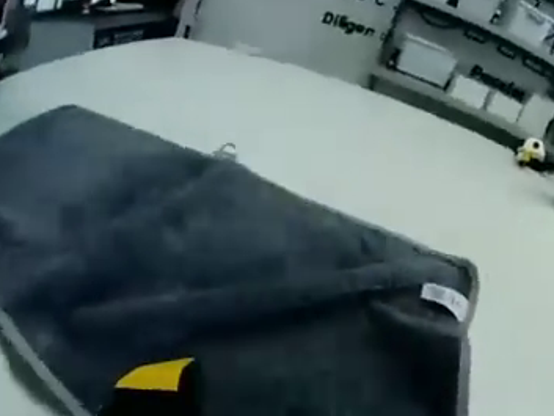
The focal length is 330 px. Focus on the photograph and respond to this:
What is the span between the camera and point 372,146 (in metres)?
0.585

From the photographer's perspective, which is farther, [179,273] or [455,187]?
[455,187]

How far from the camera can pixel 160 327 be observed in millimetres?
208

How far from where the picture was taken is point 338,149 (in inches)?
21.14

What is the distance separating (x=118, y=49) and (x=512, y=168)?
1.254m

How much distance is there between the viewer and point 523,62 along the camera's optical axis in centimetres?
190.9

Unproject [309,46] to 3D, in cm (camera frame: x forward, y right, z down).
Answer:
(261.2, 20.4, -137.7)

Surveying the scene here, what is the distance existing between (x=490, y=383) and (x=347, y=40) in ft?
9.058

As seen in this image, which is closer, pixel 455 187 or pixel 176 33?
pixel 455 187

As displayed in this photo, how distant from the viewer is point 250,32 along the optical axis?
105.60 inches

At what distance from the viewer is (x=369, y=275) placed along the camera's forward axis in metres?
0.266

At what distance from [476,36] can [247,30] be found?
1936 mm

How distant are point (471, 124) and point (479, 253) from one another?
244.6cm

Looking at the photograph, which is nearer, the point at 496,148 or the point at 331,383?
the point at 331,383

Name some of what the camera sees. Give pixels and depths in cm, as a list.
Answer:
- white tag [443,299]: 26.7 cm

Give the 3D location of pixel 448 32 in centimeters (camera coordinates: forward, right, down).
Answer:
(209.5, 123.1, -142.1)

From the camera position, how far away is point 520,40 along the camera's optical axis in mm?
1431

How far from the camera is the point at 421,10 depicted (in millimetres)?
2101
